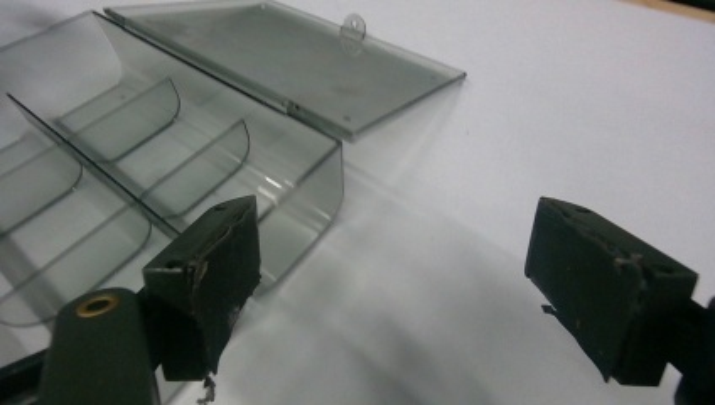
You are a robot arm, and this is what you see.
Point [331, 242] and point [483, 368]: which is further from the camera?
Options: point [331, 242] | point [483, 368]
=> point [331, 242]
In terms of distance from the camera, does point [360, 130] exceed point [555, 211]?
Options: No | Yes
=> Yes
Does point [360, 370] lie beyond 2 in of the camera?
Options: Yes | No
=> Yes
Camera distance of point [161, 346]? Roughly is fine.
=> 3 in.
